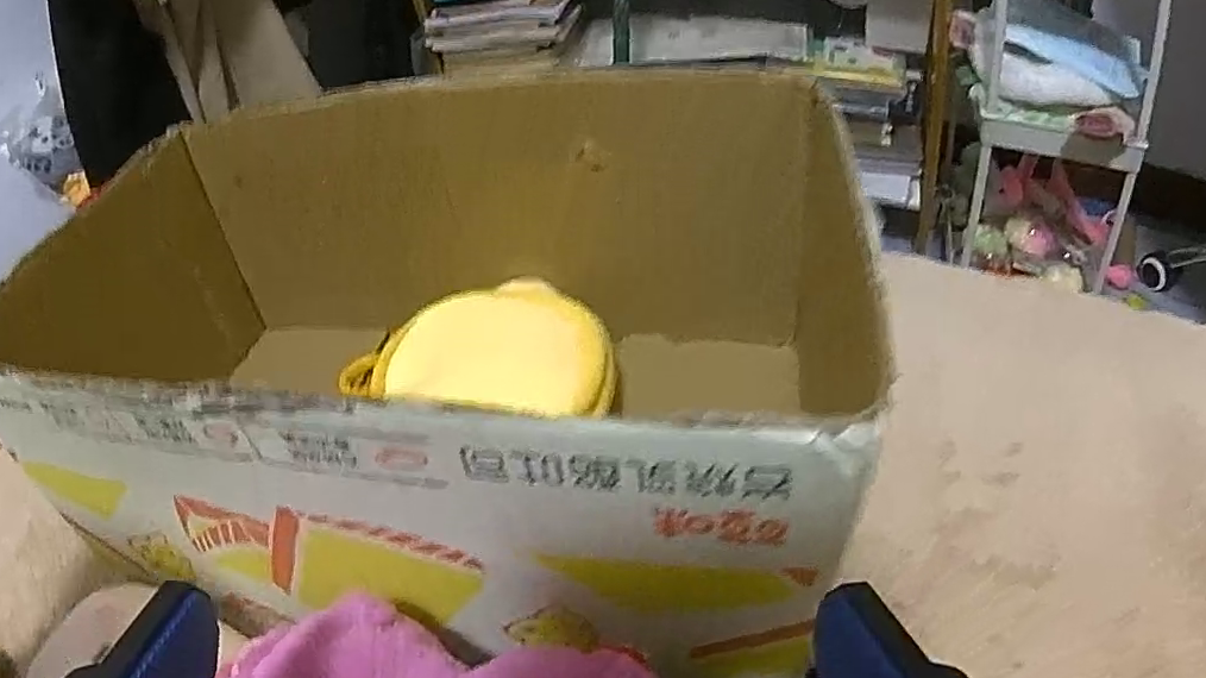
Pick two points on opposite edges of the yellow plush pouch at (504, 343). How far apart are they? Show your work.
Physical size: about 7.5 cm
Opposite edges: (394, 332), (614, 354)
Apparent size = sqrt((614 - 394)^2 + (354 - 332)^2) = 221 px
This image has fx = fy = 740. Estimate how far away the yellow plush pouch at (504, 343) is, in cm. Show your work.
Distance = focal length * physical size / apparent size = 740 * 7.5 / 221 = 25.1 cm
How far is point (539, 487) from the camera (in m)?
0.126
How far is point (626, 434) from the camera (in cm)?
11.1
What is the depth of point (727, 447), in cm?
10.8
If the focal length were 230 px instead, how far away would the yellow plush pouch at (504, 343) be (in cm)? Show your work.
Distance = focal length * physical size / apparent size = 230 * 7.5 / 221 = 7.8 cm
